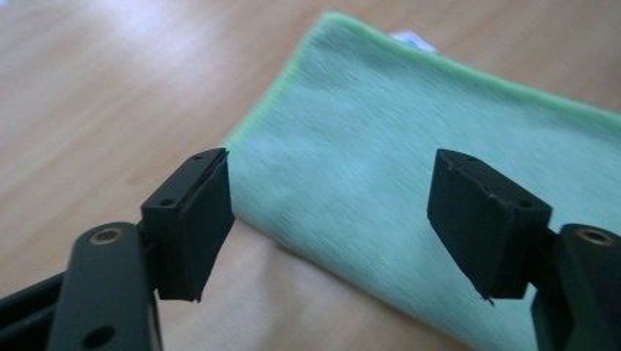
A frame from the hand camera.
* **cloth in frame:** True
* **camera-to-surface at (306,108) distance:** 171 mm
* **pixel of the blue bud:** No blue bud visible
* **the surface at (27,41) distance from lens:** 219 mm
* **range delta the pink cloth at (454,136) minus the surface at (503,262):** No pink cloth in this image
